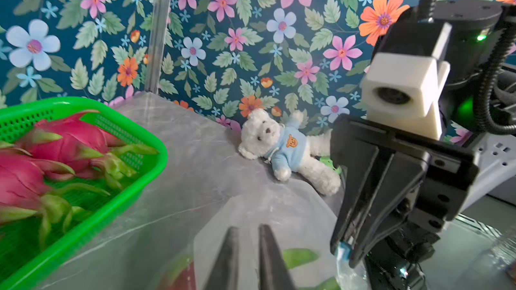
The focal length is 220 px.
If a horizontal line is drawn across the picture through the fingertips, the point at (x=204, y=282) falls below it.
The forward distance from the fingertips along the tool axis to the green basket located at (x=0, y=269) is 4 inches.
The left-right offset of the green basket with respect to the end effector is 13 inches left.
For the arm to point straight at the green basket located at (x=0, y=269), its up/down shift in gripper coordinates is 8 inches down.
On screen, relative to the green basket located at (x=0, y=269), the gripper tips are higher.
